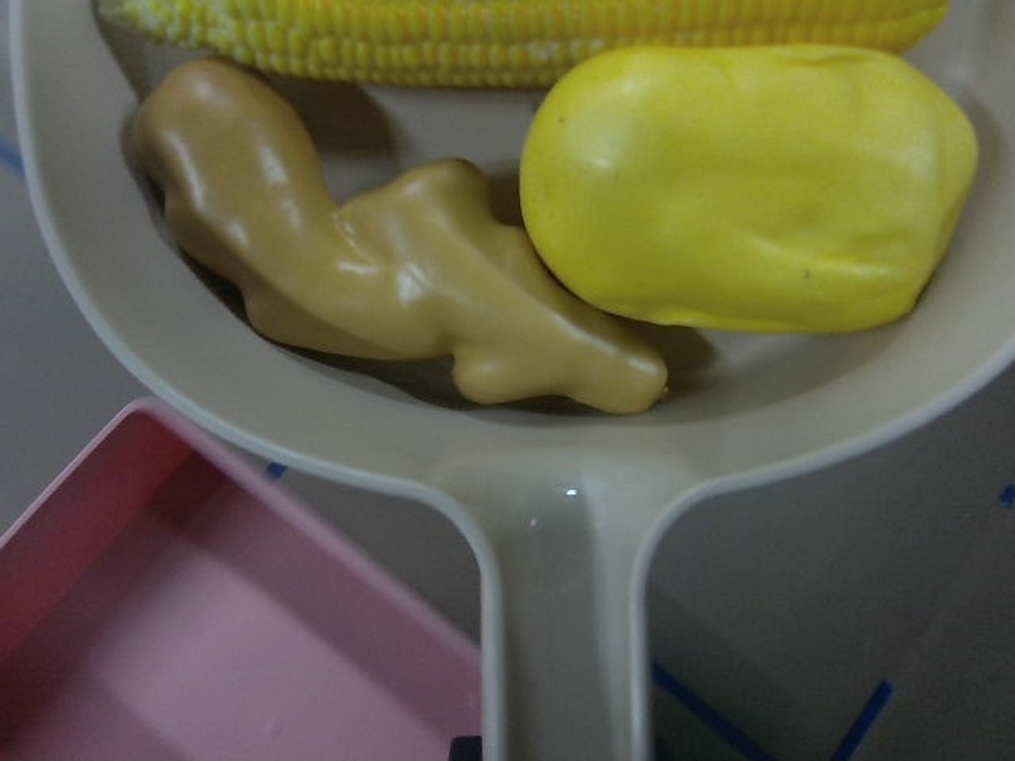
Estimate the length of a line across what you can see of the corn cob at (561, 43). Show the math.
Real span ≈ 15.9 cm
Edges: (170, 43), (914, 43)
Span in pixels = 914 − 170 = 744 px
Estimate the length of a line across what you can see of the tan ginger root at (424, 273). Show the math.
Real span ≈ 12.8 cm
Edges: (140, 154), (665, 375)
Span in pixels = √((665 − 140)² + (375 − 154)²) = 570 px
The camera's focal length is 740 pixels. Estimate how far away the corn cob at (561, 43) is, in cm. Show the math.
Distance from the camera = focal length × real span ÷ span in pixels = 740 × 15.9 ÷ 744 = 15.8 cm
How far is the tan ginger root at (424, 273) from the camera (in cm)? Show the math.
Distance from the camera = focal length × real span ÷ span in pixels = 740 × 12.8 ÷ 570 = 16.6 cm
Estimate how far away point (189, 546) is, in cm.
45.0
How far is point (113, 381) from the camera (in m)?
0.463
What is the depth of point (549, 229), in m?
0.154
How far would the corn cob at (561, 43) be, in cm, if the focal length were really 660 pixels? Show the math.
Distance from the camera = focal length × real span ÷ span in pixels = 660 × 15.9 ÷ 744 = 14.1 cm
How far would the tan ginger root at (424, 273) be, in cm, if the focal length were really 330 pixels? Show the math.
Distance from the camera = focal length × real span ÷ span in pixels = 330 × 12.8 ÷ 570 = 7.4 cm
